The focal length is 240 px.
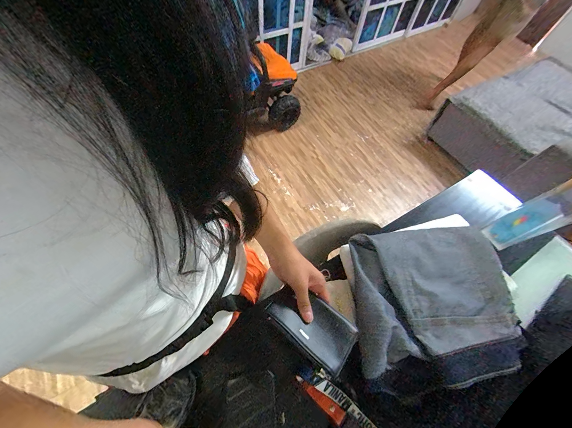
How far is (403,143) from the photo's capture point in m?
1.839

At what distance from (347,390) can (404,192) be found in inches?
56.01

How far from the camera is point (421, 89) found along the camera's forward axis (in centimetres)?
217.0

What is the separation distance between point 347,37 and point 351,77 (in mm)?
448

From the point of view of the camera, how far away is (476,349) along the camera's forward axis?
0.385 meters

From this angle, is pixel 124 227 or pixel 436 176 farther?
pixel 436 176

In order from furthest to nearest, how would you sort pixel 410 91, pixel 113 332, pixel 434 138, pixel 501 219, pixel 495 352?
pixel 410 91, pixel 434 138, pixel 501 219, pixel 495 352, pixel 113 332

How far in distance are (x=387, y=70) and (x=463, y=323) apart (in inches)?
100.05

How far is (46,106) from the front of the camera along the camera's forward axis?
0.366ft

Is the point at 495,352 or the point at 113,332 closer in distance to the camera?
the point at 113,332

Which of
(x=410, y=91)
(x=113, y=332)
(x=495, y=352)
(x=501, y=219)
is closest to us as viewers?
(x=113, y=332)

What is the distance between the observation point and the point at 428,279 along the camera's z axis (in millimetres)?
446

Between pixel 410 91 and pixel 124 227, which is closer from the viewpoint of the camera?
pixel 124 227

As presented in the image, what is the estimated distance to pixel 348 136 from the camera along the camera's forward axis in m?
1.819

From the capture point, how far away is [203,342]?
34.0 cm

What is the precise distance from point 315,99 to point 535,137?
140.8cm

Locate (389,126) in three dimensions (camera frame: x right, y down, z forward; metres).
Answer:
(0.828, -0.700, 1.937)

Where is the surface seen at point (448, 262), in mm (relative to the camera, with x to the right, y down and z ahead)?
(310, 93, 464)

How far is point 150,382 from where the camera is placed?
311 mm

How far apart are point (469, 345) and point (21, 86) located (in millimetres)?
564

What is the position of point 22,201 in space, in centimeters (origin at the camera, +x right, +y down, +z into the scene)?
(-12.6, -0.6, 11.6)

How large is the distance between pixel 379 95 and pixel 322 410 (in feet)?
7.618

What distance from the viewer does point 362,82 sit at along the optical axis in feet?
7.183
